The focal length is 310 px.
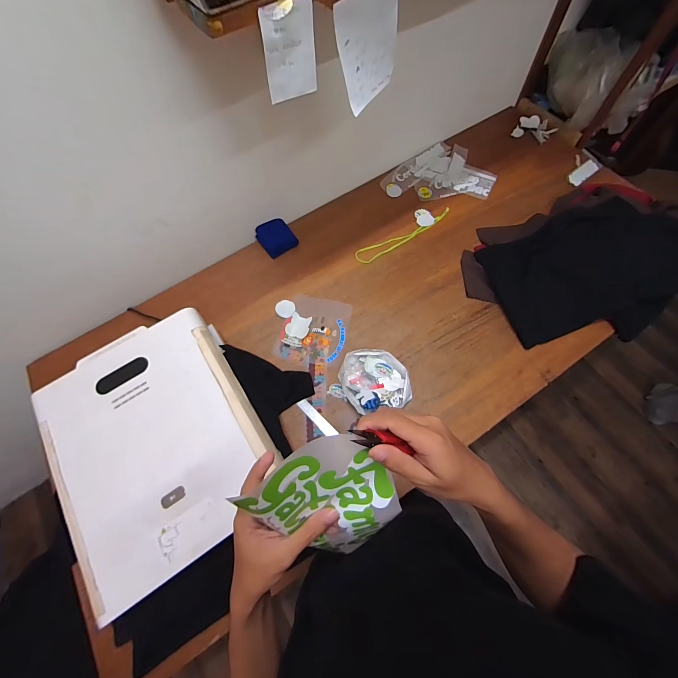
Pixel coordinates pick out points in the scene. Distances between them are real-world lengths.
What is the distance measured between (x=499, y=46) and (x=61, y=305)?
166.3 centimetres

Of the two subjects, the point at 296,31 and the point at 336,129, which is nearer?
the point at 296,31

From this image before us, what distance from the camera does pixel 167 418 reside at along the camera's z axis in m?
0.677

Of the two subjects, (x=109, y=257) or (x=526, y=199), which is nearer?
(x=109, y=257)

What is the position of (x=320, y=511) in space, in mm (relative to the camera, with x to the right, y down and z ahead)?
(-19, 175, 313)

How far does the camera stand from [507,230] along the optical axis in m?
1.018

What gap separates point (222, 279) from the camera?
1.033 m

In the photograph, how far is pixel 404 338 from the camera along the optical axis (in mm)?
897

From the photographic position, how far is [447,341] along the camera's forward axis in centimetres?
89.5

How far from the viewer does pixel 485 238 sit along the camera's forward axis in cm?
103.4

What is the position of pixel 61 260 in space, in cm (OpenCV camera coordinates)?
(-73.1, -20.8, 81.1)

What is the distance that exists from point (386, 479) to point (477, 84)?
1432mm

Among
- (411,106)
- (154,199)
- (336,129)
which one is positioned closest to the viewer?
(154,199)

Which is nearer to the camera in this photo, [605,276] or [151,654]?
[151,654]

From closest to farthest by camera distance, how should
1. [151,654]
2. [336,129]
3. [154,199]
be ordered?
[151,654]
[154,199]
[336,129]

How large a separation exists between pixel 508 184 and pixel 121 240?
1283mm

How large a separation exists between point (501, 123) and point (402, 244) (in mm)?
719

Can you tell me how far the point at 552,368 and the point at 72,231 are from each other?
1.312m

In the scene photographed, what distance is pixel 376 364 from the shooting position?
0.848 meters

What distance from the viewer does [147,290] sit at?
0.991m

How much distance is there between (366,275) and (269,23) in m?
0.654

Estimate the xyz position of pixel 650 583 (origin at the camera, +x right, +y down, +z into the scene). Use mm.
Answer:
(1311, 1029, 1293)

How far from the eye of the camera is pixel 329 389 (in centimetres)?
85.1
